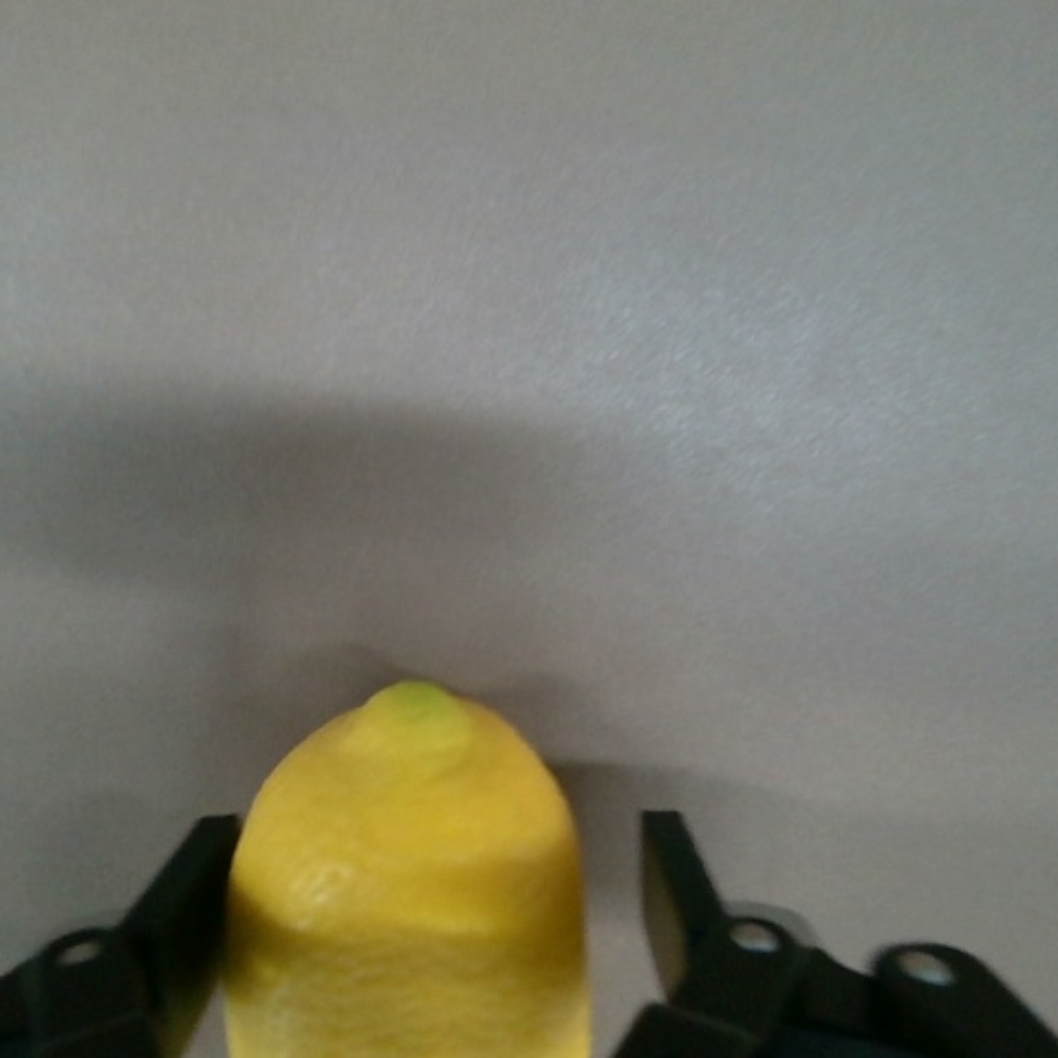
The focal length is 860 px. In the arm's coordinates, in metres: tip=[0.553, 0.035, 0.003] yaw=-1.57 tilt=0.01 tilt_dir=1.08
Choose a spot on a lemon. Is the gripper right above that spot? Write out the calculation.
Lemon: pixel (404, 884)
Where the gripper would land: (440, 842)
Gap right in the image ≈ -0.003 m
Gap up in the image ≈ 0.013 m, ignoring height (the point only appears below the landing spot because of the viewpoint)
Image right, in the arm's axes = (cos(yaw), sin(yaw)) = (cos(-1.57), sin(-1.57)) = (0.001, -1.000)
Image up, in the arm's axes = (-sin(yaw), cos(yaw)) = (1.000, 0.001)
Move = gap right × image right + gap up × image up = -0.003 × (0.001, -1.000) + 0.013 × (1.000, 0.001) = (0.013, 0.003) m
Target = tip + move = (0.553, 0.035) + (0.013, 0.003) = (0.566, 0.038) m
Length of the move = √(0.013² + 0.003²) = 0.013 m
Lined up (within 0.02 m)? 0.013 < 0.02, so yes
